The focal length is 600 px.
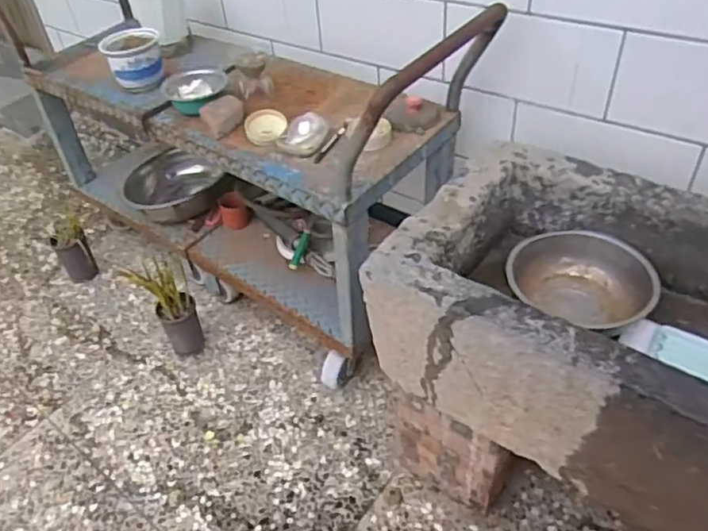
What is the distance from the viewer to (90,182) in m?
2.159

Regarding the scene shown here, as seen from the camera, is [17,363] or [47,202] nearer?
[17,363]

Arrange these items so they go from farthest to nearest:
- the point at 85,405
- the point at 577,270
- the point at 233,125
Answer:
the point at 85,405 → the point at 233,125 → the point at 577,270

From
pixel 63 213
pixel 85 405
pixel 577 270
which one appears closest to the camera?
pixel 577 270

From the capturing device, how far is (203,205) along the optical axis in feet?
6.317

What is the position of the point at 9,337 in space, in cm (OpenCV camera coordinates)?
(-115.9, 24.3, 193.5)

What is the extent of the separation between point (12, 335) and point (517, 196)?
167.2 cm

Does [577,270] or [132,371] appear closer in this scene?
[577,270]

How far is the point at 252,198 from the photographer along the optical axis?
1.873m

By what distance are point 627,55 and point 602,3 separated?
0.367ft

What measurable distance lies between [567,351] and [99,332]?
1541mm

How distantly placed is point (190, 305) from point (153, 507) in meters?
0.553

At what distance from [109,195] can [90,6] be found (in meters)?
1.041

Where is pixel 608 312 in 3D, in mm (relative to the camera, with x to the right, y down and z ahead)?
(485, 90, 1211)

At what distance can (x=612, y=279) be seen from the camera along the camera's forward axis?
3.948ft

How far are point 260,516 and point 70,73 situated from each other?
59.80 inches

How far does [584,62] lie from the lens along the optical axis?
129.9cm

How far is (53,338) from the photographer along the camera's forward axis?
1.915 m

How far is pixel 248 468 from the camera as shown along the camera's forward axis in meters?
1.546

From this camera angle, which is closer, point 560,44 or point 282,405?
point 560,44

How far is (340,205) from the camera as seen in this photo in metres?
1.220

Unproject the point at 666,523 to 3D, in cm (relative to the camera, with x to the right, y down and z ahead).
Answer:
(51.5, 42.8, 105.7)

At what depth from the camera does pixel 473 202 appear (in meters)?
1.167
